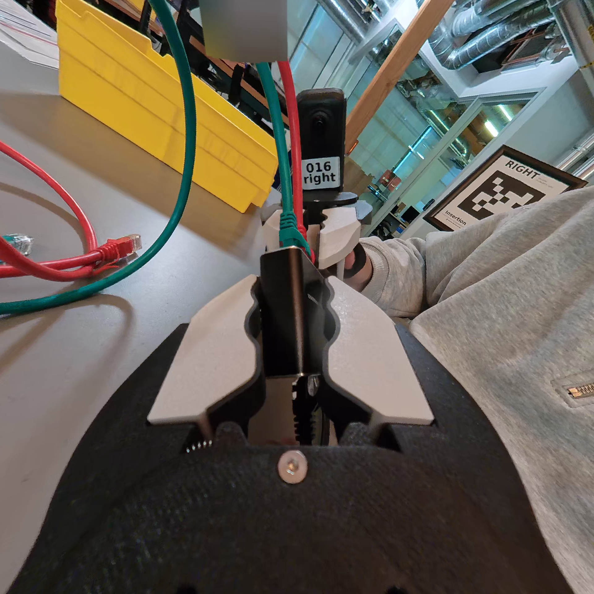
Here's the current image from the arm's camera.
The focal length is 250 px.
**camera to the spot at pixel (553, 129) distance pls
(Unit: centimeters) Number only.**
236.0

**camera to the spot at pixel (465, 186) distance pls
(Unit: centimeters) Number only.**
81.6

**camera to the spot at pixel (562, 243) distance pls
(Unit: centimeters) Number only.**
25.9

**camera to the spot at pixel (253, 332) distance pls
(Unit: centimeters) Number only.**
10.1

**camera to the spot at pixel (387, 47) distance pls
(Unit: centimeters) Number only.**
404.2

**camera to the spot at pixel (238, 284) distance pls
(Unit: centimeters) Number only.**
11.8

